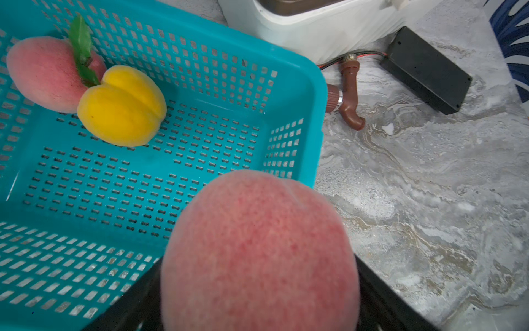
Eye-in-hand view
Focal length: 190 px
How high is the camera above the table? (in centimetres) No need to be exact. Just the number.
26
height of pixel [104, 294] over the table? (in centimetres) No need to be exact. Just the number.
7
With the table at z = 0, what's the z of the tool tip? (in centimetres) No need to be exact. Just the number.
16
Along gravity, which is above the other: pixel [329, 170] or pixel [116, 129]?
pixel [116, 129]
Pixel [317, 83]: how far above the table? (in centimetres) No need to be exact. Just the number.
10
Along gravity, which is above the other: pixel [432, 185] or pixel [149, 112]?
pixel [149, 112]
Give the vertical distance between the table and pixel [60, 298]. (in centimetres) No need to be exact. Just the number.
8
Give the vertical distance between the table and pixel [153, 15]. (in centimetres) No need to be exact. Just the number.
10
